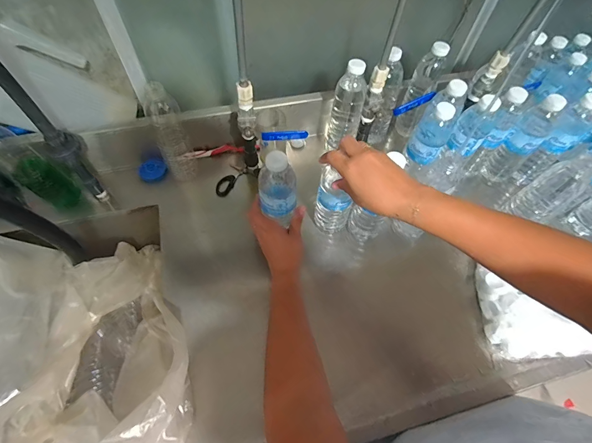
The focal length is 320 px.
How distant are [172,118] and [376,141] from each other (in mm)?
460

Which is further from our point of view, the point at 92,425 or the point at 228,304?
the point at 228,304

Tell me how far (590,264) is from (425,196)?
16.0 centimetres

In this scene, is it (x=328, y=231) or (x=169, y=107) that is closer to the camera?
(x=169, y=107)

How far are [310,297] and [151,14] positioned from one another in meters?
0.74

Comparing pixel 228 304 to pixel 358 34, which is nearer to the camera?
pixel 228 304

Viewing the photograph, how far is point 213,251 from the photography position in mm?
612

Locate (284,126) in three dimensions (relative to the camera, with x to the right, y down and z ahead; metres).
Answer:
(-0.025, -0.199, 0.670)

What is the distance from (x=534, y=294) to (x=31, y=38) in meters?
0.81

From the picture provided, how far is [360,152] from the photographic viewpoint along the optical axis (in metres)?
0.41

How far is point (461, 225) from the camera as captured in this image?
35.5 cm

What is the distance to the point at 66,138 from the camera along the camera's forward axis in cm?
52.4

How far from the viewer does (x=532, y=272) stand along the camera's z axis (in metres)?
0.33

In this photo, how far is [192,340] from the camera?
516 millimetres

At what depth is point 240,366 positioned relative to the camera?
54.3 centimetres

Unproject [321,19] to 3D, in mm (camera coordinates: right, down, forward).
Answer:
(58, -457, 725)

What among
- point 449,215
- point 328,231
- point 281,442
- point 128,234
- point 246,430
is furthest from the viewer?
point 128,234

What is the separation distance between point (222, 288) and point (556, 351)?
557 mm

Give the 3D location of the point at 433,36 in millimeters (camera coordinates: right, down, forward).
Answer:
(312, -422, 729)

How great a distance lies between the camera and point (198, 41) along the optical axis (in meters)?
0.64

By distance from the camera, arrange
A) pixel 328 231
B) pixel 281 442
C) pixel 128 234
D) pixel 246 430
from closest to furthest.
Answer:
pixel 281 442 → pixel 246 430 → pixel 328 231 → pixel 128 234

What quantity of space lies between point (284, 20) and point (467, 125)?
17.67 inches

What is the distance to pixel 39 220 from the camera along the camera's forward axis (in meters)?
0.41
